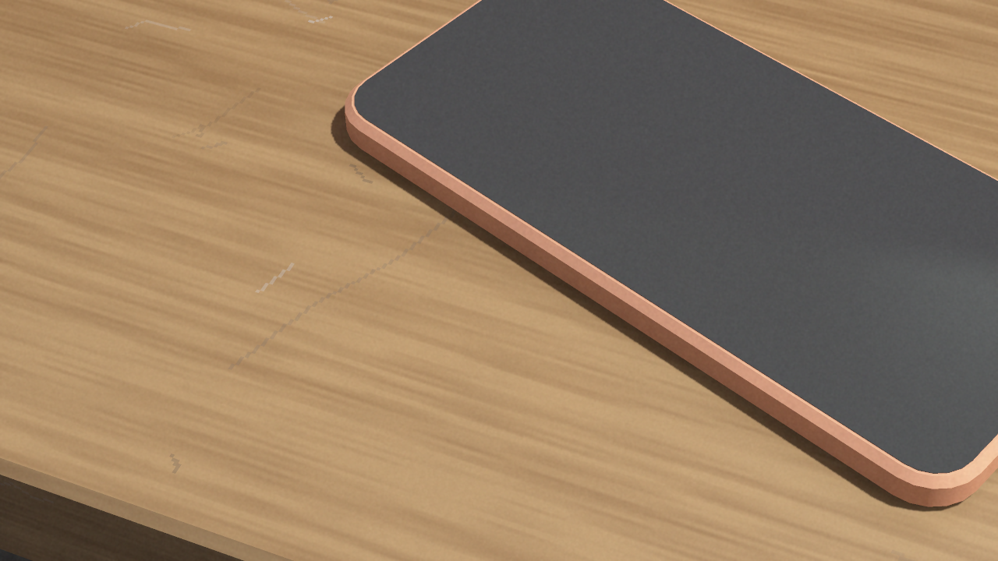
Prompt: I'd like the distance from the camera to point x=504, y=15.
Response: about 0.402 m

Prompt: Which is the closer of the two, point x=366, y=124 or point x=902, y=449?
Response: point x=902, y=449

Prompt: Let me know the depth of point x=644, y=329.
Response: about 0.349 m

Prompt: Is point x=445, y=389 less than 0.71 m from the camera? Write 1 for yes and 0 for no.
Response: 1

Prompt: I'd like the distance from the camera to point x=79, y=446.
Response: about 0.337 m

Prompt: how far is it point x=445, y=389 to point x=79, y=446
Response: about 0.065 m

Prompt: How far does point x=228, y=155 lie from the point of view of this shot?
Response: about 0.387 m

